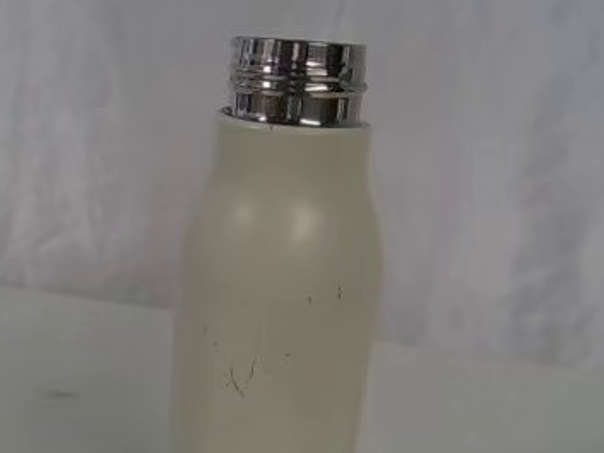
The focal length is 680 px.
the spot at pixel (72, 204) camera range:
24.4 inches.
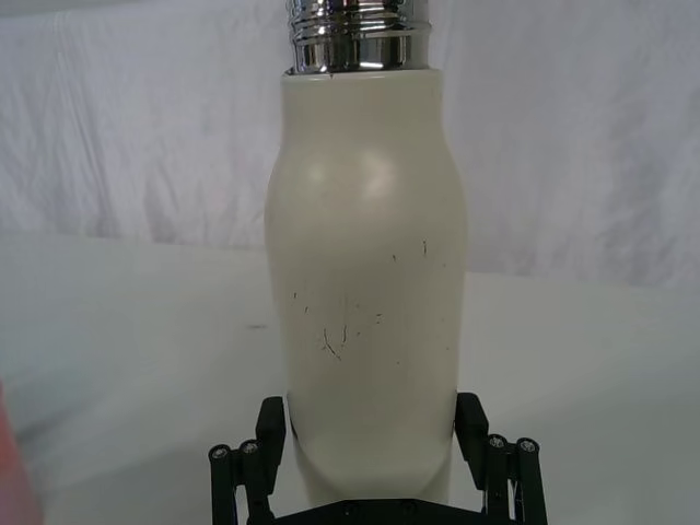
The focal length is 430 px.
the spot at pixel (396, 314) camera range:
4.9 inches.
